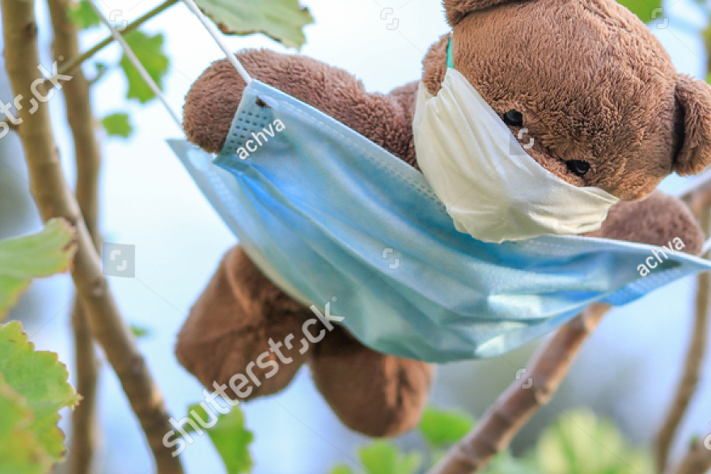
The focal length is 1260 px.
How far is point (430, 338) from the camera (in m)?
0.405
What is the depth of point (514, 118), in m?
0.359
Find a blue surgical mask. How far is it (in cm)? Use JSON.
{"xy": [399, 242], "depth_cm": 38.3}
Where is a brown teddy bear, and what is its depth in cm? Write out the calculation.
Position in the image: (535, 90)
Edges: (175, 347), (651, 36)
Span in pixels = √((651 − 175)² + (347 − 36)²) = 569 px
Physical span ≈ 16.7 cm
Distance from the camera = focal length × physical span ÷ span in pixels = 1260 × 16.7 ÷ 569 = 37.0 cm
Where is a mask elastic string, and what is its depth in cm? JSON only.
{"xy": [120, 40], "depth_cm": 37.6}
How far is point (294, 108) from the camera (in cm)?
36.8
